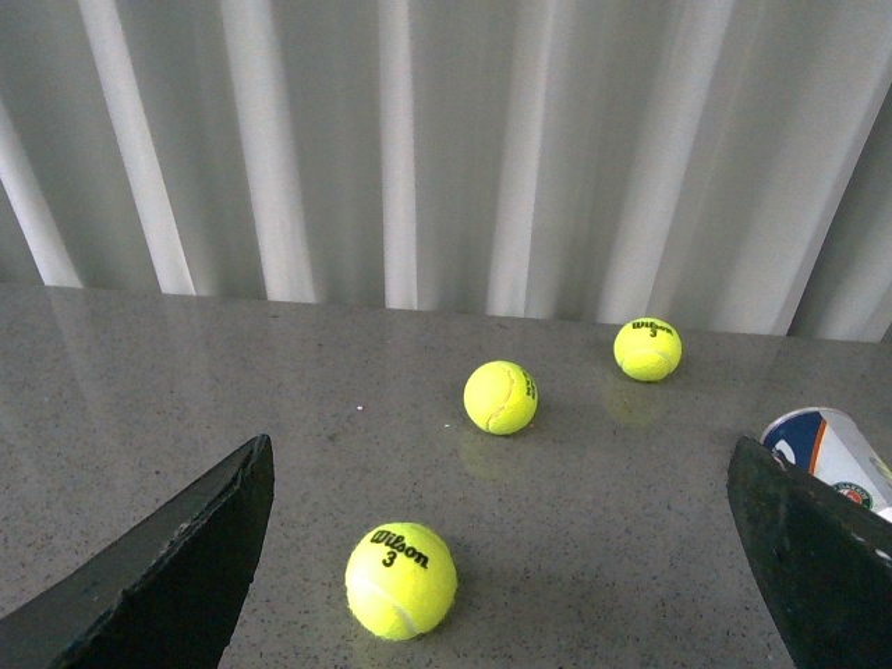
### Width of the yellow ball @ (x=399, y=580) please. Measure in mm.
69 millimetres

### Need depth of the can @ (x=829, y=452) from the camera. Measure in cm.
35.4 centimetres

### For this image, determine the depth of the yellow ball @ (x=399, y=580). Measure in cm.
32.0 centimetres

